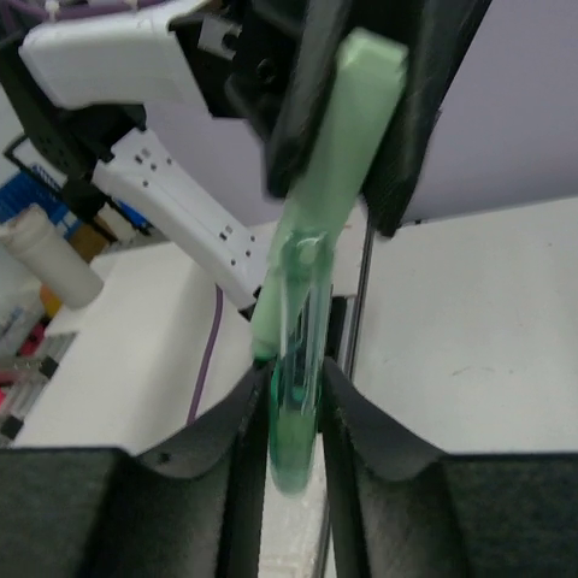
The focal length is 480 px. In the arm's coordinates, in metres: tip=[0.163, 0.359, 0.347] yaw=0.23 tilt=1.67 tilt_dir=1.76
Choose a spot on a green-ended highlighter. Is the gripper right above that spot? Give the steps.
Green-ended highlighter: pixel (292, 307)
Where the gripper would land: below the picture
Gap right in the picture ≈ 0.016 m
Gap up in the picture ≈ -0.021 m (measured parallel to the ground, though from here the point appears above the landing spot)
Picture right, in the arm's axes = (cos(yaw), sin(yaw)) = (cos(0.23), sin(0.23)) = (0.974, 0.228)
Picture up, in the arm's axes = (-sin(yaw), cos(yaw)) = (-0.228, 0.974)
Move = gap right * picture right + gap up * picture up = 0.016 * (0.974, 0.228) + (-0.021) * (-0.228, 0.974) = (0.020, -0.017) m
Target = tip + move = (0.163, 0.359) + (0.020, -0.017) = (0.183, 0.342) m
Length of the move = sqrt(0.020^2 + (-0.017)^2) = 0.026 m
Lined up (within 0.02 m)? 0.026 >= 0.02, so no
